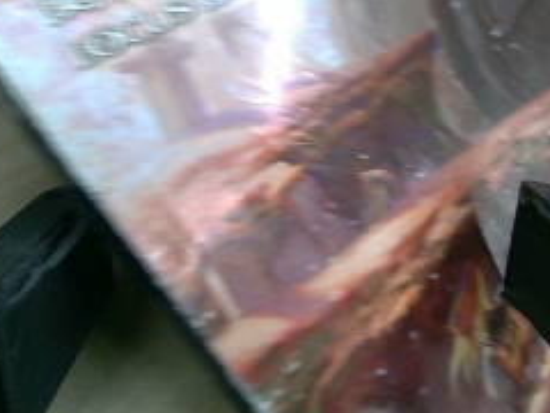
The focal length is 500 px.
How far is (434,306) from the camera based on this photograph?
82 millimetres

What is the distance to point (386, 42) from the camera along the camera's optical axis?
0.249ft

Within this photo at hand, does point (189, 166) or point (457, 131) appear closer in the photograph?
point (189, 166)

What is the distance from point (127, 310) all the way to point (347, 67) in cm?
6.3

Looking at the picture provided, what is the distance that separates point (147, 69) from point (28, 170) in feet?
0.190

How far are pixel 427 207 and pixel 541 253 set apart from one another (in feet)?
0.060

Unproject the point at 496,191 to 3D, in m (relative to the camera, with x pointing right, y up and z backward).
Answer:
(0.035, 0.002, -0.080)

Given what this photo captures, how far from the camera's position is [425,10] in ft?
0.256

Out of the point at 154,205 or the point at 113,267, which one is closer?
the point at 154,205

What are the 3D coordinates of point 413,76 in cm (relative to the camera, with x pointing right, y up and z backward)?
(2.2, 2.1, -7.9)

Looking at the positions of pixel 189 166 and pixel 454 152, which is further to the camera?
pixel 454 152

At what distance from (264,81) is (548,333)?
0.191ft

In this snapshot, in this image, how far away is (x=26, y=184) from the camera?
10.2cm

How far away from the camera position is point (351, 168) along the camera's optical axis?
74 millimetres

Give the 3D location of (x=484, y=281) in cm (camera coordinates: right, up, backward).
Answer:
(3.4, -1.2, -8.1)

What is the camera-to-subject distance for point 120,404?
9.2 centimetres

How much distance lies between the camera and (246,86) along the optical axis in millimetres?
66

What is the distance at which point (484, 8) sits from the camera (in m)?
0.082

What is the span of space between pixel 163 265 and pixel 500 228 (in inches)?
2.13

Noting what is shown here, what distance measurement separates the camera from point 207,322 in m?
0.063
